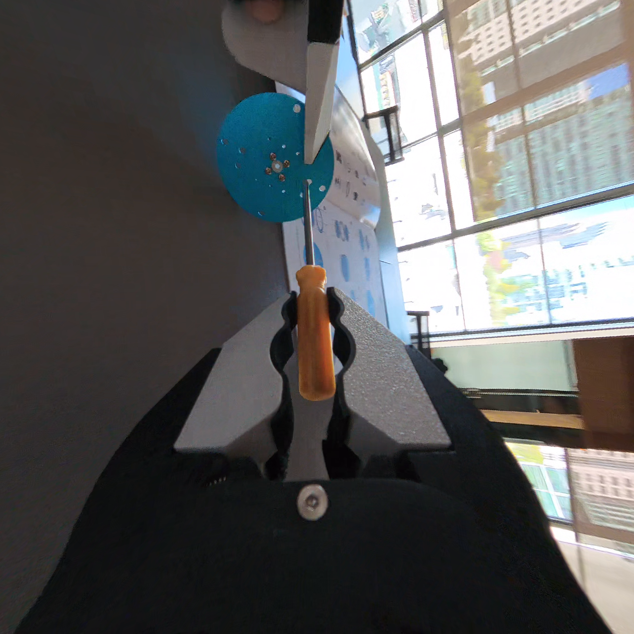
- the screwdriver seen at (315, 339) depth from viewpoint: 12.7 centimetres.
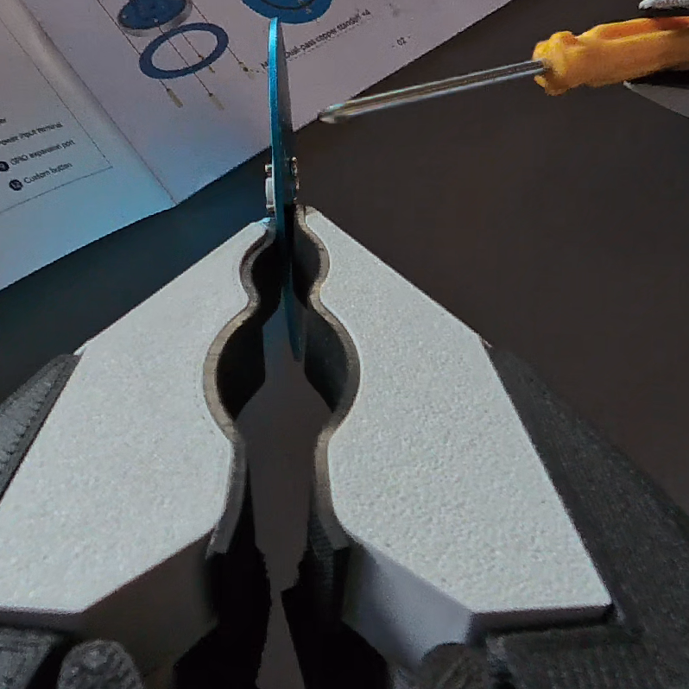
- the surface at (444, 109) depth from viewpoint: 23.9 centimetres.
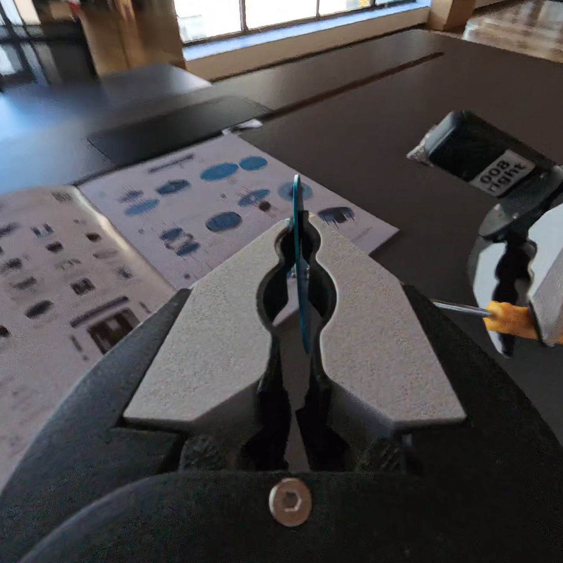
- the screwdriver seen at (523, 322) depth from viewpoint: 18.3 centimetres.
